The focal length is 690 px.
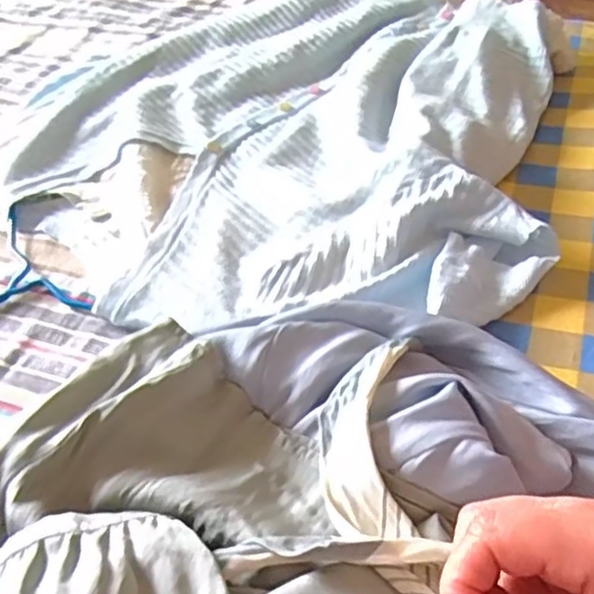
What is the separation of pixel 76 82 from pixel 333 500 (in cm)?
51.3

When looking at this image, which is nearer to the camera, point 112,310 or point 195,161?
point 112,310

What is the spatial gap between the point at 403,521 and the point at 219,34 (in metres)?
0.576

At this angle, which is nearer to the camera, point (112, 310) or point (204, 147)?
point (112, 310)

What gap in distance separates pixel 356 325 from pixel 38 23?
2.199 feet

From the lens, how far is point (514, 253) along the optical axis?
0.481 metres

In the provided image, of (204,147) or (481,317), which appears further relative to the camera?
(204,147)

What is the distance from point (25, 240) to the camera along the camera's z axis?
1.853 feet

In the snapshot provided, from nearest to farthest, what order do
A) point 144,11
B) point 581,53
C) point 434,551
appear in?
1. point 434,551
2. point 581,53
3. point 144,11

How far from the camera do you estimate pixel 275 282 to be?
0.467 metres

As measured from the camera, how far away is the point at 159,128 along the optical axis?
0.618 metres

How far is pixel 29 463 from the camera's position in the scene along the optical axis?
1.202ft

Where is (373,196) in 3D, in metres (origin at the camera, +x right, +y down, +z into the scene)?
(0.057, -0.075, 0.516)

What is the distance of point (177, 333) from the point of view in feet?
1.374

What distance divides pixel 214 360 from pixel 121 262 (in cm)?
14.6

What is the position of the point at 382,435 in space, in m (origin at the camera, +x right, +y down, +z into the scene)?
(0.044, 0.071, 0.350)

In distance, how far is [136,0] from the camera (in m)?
0.895

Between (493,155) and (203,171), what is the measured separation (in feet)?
0.783

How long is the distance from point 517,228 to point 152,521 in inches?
12.11

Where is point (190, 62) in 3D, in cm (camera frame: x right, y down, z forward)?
(-10.7, -23.4, 70.3)

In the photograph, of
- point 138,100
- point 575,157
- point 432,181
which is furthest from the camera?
point 138,100

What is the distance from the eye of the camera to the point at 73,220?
571 mm

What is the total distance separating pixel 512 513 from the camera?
0.226 m
